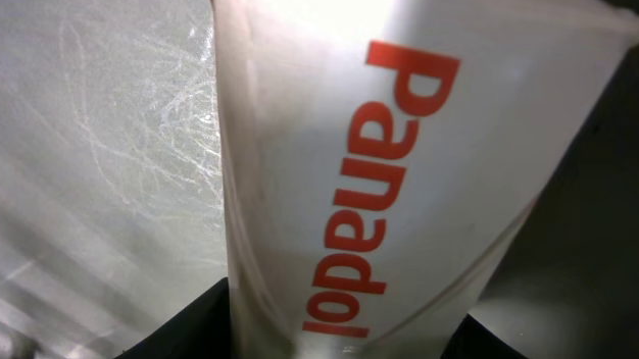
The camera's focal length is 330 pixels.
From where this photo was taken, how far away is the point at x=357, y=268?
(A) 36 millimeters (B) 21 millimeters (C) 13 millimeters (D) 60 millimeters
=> (D) 60 millimeters
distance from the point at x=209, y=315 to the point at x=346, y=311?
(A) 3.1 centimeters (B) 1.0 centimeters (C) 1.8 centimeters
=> (A) 3.1 centimeters
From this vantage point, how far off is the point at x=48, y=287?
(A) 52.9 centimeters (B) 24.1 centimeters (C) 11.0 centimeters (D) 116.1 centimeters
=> (C) 11.0 centimeters
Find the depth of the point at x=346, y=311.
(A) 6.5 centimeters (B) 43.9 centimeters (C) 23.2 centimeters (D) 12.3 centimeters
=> (A) 6.5 centimeters
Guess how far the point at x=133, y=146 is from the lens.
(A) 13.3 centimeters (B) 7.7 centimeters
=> (B) 7.7 centimeters
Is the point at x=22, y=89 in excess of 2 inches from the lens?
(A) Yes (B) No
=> (A) Yes
